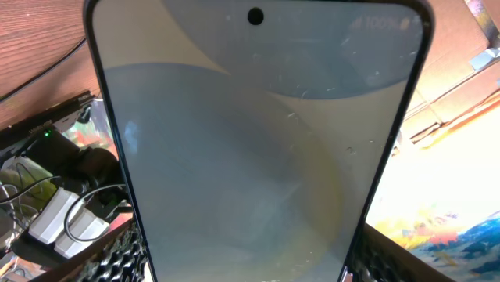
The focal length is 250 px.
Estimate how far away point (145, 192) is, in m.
0.078
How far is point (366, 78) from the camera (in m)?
0.057
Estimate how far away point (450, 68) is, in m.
0.694
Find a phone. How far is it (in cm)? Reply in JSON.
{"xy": [258, 88], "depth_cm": 5.9}
